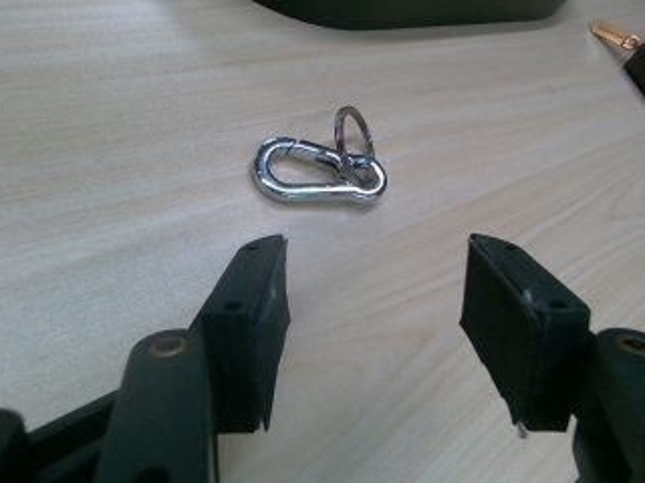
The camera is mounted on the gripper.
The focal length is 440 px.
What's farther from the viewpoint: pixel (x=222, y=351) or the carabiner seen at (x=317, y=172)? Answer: The carabiner seen at (x=317, y=172) is further away.
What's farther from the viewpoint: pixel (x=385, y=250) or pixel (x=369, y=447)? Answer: Pixel (x=385, y=250) is further away.
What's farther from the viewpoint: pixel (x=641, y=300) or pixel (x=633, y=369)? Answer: Pixel (x=641, y=300) is further away.
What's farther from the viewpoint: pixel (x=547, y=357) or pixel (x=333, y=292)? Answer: Pixel (x=333, y=292) is further away.
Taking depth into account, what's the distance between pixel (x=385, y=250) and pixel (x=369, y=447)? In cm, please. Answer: ~6.7 centimeters
